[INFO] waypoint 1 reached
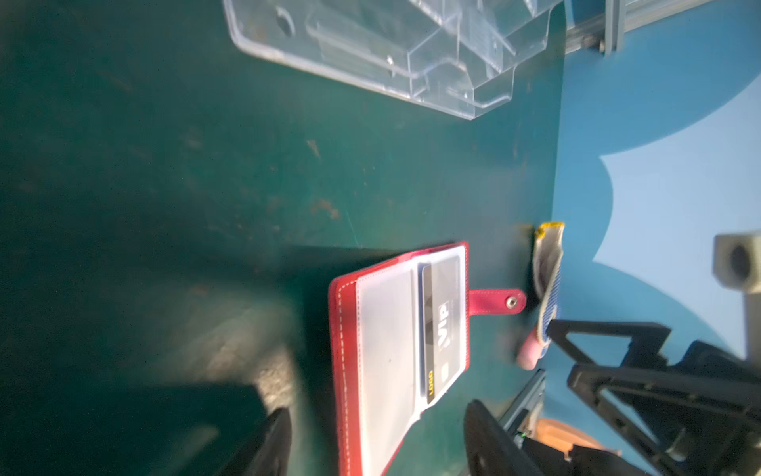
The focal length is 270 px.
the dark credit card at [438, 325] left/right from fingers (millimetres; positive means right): 40
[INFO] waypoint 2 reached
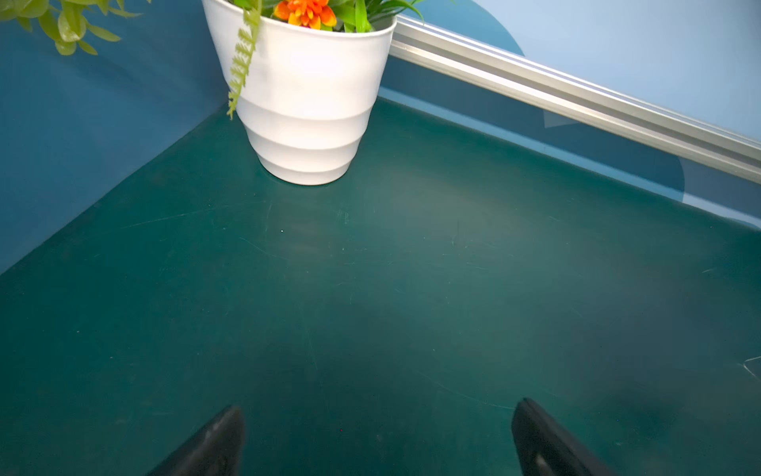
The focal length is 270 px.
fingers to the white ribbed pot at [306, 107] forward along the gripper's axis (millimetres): 136
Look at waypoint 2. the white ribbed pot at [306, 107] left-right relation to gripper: left
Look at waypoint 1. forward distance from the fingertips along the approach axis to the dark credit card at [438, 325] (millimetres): 73
